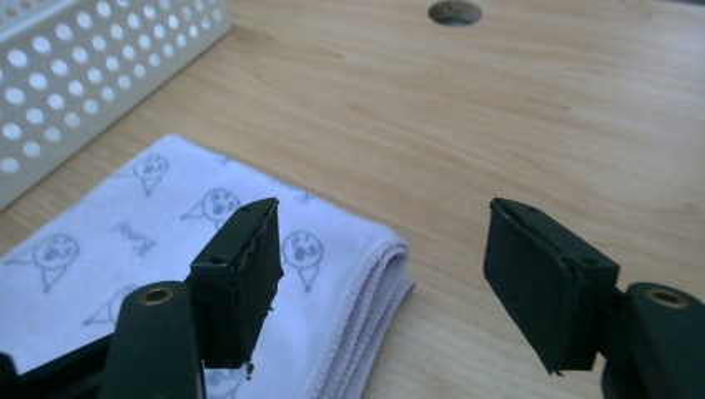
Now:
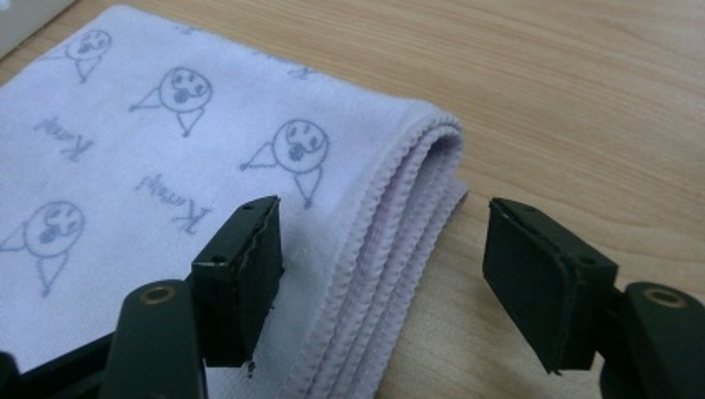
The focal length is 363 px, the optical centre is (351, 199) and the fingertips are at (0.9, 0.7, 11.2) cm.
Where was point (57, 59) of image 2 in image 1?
[128, 176]
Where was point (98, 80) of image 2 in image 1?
[159, 195]
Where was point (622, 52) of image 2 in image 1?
[527, 177]
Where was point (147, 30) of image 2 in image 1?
[194, 158]
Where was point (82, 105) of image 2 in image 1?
[146, 213]
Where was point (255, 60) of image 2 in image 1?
[272, 187]
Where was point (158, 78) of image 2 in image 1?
[202, 196]
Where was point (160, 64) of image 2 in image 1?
[204, 185]
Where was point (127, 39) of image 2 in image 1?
[179, 164]
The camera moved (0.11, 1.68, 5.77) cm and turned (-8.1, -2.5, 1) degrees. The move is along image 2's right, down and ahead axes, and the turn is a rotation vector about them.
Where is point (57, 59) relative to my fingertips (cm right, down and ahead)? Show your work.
Match in image 1: (128, 176)
Lens distortion: small
Without the rotation = (128, 176) rotated by (8.1, 2.5, -1) degrees = (145, 129)
Shift in x = 145 - 57 = 88 px
Pixels from centre = 145 - 351 = -206 px
Depth = (focal length * move right - pixels from centre * move ahead) / shift = (363 * 0.11 - (-206) * 5.77) / 88 = (39.93 - (-1188.62)) / 88 = 1228.55 / 88 = 14.0 cm
Right of the camera ~ -11.5 cm
Down from the camera ~ -5.5 cm
From the fingertips = (right, down, depth) - fingertips = (-11.5, -5.5, 14.0) - (0.9, 0.7, 11.2) = (-12.4, -6.2, 2.8) cm
Between the fingers? no
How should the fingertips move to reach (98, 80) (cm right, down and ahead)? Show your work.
Match in image 1: (159, 195)
Lens distortion: small
Without the rotation = (159, 195) rotated by (8.1, 2.5, -1) degrees = (176, 147)
Shift in x = 176 - 98 = 78 px
Pixels from centre = 176 - 351 = -175 px
Depth = (focal length * move right - pixels from centre * move ahead) / shift = (363 * 0.11 - (-175) * 5.77) / 78 = (39.93 - (-1009.75)) / 78 = 1049.68 / 78 = 13.5 cm
Right of the camera = (x - centre x) * depth / focal length = (98 - 351) * 13.5 / 363 = -9.4 cm
Down from the camera = (y - centre y) * depth / focal length = (80 - 199) * 13.5 / 363 = -4.4 cm
From the fingertips = (right, down, depth) - fingertips = (-9.4, -4.4, 13.5) - (0.9, 0.7, 11.2) = (-10.3, -5.1, 2.3) cm
Between the fingers? no
